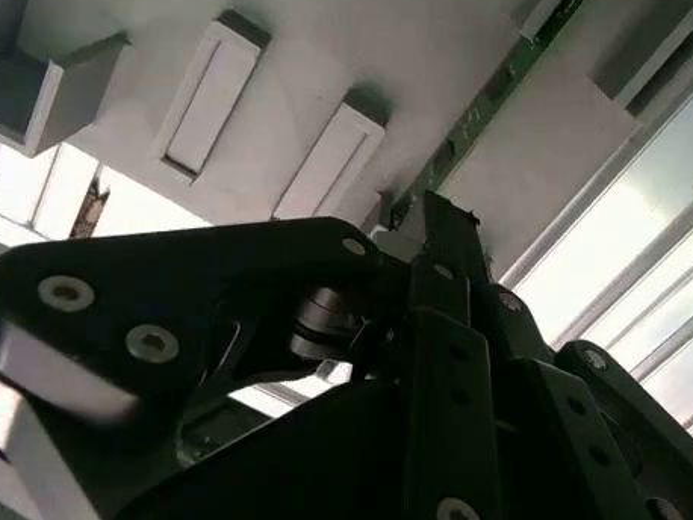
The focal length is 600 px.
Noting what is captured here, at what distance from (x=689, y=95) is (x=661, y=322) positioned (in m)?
0.10

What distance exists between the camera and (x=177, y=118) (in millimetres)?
208

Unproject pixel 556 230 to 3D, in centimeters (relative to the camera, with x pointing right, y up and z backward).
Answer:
(8.3, 1.2, -23.2)

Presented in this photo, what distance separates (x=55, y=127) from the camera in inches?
7.62

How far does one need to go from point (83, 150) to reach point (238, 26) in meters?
0.08

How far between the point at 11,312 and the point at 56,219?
0.20 metres

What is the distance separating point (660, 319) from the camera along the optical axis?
0.810 ft

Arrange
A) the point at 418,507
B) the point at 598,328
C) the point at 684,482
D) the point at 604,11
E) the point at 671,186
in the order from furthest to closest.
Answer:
1. the point at 598,328
2. the point at 671,186
3. the point at 604,11
4. the point at 684,482
5. the point at 418,507

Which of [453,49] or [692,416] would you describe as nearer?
[453,49]

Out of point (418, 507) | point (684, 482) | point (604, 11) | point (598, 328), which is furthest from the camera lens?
point (598, 328)

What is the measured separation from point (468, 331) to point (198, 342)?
0.148 feet

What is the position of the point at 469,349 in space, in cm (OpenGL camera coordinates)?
(2.0, -1.5, -9.6)

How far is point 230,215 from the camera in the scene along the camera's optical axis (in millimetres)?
236

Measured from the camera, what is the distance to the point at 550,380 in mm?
96

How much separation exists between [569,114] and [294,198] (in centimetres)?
10.1

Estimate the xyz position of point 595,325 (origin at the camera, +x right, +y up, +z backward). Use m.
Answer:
(0.109, -0.029, -0.253)

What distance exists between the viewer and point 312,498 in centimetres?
6.9

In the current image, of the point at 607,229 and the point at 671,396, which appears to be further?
the point at 671,396

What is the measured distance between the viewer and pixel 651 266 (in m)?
0.23

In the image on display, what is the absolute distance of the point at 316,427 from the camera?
7.9 cm

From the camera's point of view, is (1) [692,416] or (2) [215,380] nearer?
(2) [215,380]

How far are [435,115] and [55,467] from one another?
0.17 m

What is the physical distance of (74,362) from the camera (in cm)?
7.0
